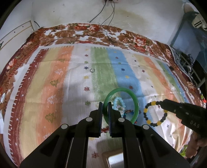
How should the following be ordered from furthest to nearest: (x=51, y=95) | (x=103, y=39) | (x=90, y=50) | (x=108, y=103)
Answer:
(x=103, y=39) > (x=90, y=50) > (x=51, y=95) > (x=108, y=103)

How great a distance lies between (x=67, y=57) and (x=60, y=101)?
0.259m

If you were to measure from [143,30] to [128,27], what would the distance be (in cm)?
23.9

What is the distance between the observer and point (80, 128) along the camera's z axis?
2.56 inches

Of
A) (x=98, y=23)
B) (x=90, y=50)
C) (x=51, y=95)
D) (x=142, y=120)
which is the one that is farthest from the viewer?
(x=98, y=23)

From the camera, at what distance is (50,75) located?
0.292m

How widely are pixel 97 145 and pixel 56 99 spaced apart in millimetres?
201

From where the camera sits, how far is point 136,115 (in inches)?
4.52

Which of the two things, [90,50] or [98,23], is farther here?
[98,23]

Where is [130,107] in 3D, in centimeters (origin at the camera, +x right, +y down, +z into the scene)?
(9.9, 8.7, 28.7)

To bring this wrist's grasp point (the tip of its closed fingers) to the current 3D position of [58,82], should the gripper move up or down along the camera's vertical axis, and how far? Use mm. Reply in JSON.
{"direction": "up", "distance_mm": 48}

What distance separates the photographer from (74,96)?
265 mm

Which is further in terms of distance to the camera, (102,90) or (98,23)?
(98,23)

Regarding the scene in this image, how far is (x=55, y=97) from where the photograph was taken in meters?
0.241

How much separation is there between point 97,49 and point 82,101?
0.372m

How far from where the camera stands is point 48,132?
162mm

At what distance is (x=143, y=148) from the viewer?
1.79 inches

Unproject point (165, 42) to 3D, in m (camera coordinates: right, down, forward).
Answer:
(1.035, -0.726, 0.911)

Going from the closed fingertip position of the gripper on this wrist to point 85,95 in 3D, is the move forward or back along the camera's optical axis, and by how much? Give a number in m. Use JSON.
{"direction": "forward", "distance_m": 0.150}

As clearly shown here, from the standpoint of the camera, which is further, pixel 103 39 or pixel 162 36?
pixel 162 36

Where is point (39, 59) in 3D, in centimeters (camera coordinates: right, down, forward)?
(-38.8, -15.7, 33.7)

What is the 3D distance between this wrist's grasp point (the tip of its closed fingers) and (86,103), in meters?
0.147

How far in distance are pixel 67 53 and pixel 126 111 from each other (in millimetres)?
442

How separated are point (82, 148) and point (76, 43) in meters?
0.611

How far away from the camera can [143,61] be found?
538mm

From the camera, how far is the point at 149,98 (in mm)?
332

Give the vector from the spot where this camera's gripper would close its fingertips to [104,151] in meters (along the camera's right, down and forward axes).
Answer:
(0.000, 0.161, 0.045)
